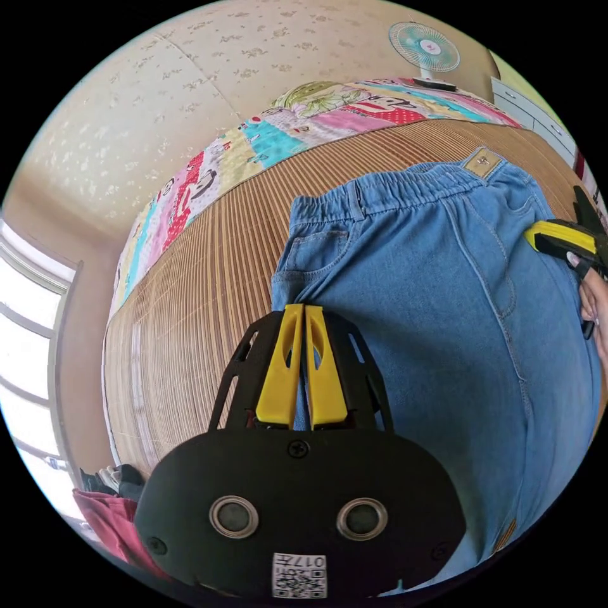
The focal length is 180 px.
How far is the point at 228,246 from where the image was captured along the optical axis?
0.247 m

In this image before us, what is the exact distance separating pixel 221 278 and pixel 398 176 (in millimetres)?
273

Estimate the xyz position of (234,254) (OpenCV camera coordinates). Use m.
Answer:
(-0.103, -0.080, 0.237)

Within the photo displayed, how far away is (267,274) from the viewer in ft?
0.665

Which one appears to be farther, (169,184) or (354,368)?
(169,184)

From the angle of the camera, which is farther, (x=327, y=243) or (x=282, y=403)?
(x=327, y=243)

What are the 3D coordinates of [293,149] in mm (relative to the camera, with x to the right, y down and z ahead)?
(-27, -343, 288)

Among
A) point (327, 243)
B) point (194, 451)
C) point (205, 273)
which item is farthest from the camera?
point (205, 273)

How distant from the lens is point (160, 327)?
25.8cm

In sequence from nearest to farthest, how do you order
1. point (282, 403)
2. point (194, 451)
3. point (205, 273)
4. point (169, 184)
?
1. point (194, 451)
2. point (282, 403)
3. point (205, 273)
4. point (169, 184)

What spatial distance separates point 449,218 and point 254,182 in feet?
1.083

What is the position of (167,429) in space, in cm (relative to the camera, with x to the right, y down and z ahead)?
(-22.3, 19.1, 19.3)

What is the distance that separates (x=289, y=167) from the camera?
0.266 m

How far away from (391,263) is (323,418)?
15.0 cm

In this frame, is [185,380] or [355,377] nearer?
[355,377]

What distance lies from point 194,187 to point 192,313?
0.451m

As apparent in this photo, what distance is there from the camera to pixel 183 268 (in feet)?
0.913

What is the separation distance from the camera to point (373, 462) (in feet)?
0.134

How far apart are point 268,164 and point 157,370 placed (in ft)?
1.469

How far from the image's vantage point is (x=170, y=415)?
19.8 centimetres

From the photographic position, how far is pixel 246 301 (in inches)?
8.05

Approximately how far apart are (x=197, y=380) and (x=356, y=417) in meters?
0.217

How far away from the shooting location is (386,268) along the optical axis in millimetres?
159
